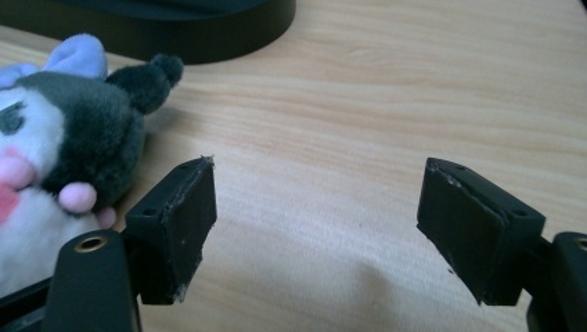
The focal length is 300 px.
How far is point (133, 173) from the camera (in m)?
0.12
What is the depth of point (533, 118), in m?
0.17
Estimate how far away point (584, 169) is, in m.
0.15
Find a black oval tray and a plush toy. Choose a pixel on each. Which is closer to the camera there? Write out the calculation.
Black oval tray: pixel (208, 35), depth ~ 17.5 cm
Plush toy: pixel (62, 159), depth ~ 9.4 cm
Comparison: 9.4 < 17.5
Closer to the camera: plush toy
